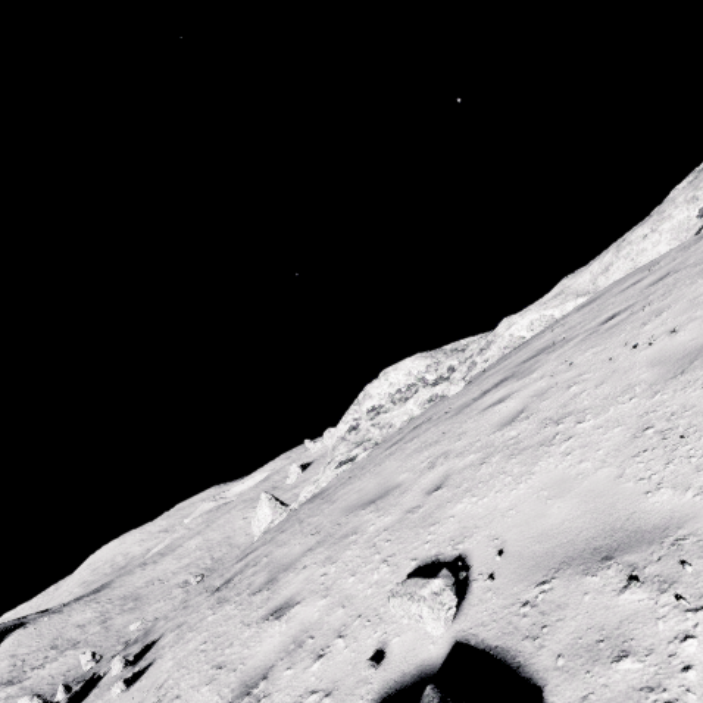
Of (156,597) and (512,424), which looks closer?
(512,424)

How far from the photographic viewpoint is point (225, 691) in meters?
4.53

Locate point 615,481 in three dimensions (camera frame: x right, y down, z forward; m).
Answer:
(2.11, 1.04, 3.50)

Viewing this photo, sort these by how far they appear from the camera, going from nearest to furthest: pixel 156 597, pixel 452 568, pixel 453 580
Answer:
pixel 453 580, pixel 452 568, pixel 156 597

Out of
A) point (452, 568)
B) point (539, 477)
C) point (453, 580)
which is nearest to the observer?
point (453, 580)

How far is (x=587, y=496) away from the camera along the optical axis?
3571 mm

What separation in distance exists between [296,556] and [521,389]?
4.15 meters

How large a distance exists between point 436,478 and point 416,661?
2.91 metres

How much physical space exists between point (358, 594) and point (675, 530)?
300cm

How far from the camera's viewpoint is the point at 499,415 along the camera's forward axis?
6.19 m

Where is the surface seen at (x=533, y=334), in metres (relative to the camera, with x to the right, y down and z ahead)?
(4.66, -0.39, 11.68)

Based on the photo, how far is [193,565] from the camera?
198ft

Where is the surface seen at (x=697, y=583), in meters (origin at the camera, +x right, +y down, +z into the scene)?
(1.88, 1.26, 2.28)

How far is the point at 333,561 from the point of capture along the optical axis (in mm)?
5688

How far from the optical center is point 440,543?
4400 mm

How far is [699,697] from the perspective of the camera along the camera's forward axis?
71.8 inches

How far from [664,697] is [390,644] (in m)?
2.09

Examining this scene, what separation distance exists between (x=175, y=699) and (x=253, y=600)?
1367mm

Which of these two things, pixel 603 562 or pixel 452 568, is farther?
pixel 452 568

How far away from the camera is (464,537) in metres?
4.22

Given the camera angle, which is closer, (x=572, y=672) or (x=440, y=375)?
(x=572, y=672)

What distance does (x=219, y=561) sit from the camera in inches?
2214

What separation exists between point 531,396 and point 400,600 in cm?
379
